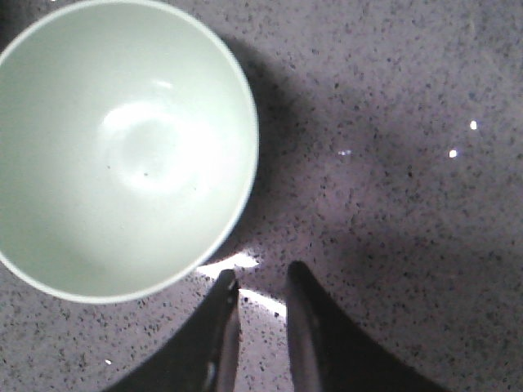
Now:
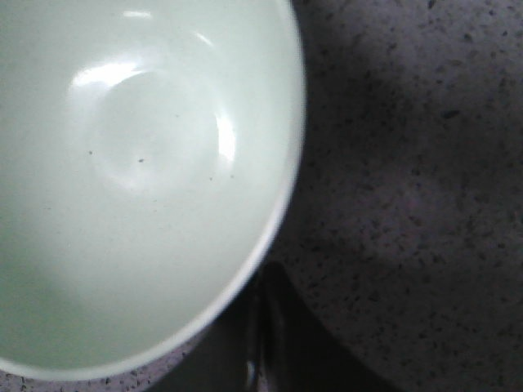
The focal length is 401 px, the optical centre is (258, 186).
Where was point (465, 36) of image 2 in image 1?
[356, 105]
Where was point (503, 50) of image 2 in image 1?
[378, 115]
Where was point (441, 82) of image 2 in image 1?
[342, 133]
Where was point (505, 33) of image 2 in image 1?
[380, 105]
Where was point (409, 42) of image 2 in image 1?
[323, 106]
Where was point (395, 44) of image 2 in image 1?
[315, 107]
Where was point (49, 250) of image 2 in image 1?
[79, 232]
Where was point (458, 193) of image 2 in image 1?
[349, 202]
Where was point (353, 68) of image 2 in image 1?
[289, 120]
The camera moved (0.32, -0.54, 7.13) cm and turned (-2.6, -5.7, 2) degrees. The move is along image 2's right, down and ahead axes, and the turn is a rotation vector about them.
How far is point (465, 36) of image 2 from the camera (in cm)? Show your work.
In image 1: (356, 105)
Lens distortion: small
With the camera's turn undone = (356, 105) rotated by (2.6, 5.7, -2) degrees = (397, 79)
Disparity in x = 397 - 465 = -68 px
Pixels from centre = 397 - 258 = 139 px
Depth = (focal length * move right - pixels from centre * move ahead) / disparity = (401 * 0.32 - 139 * 7.13) / (-68) = (128.32 - 991.07) / (-68) = -862.75 / (-68) = 12.7 cm
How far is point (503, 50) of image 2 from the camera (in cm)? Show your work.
In image 1: (378, 115)
Lens distortion: small
With the camera's turn undone = (378, 115) rotated by (2.6, 5.7, -2) degrees = (421, 88)
Disparity in x = 421 - 503 = -82 px
Pixels from centre = 421 - 258 = 163 px
Depth = (focal length * move right - pixels from centre * move ahead) / disparity = (401 * 0.32 - 163 * 7.13) / (-82) = (128.32 - 1162.19) / (-82) = -1033.87 / (-82) = 12.6 cm
